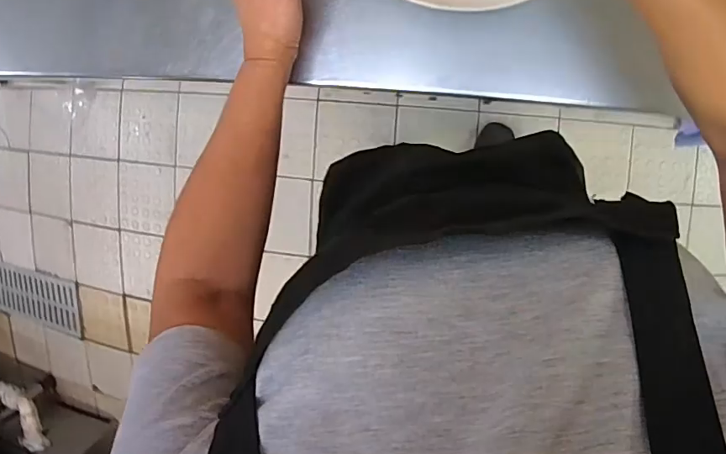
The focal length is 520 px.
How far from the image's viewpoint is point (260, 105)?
38.5cm

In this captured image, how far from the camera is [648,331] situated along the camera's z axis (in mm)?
186

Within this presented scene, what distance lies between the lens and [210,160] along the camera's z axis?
37.5 cm

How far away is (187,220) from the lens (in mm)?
362

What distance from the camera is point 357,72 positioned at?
1.465 feet

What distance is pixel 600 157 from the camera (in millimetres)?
1196

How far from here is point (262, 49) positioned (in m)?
0.391

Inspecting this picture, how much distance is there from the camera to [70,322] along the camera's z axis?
156.9 centimetres

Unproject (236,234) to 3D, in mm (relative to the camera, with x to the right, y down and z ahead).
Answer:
(-92, 7, 369)

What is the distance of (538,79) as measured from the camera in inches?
17.80

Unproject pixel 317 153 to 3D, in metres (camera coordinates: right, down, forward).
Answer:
(-0.117, -0.186, 1.321)

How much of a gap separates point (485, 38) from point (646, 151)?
3.130ft

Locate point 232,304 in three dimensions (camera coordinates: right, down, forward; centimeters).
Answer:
(-9.2, 5.6, 35.4)
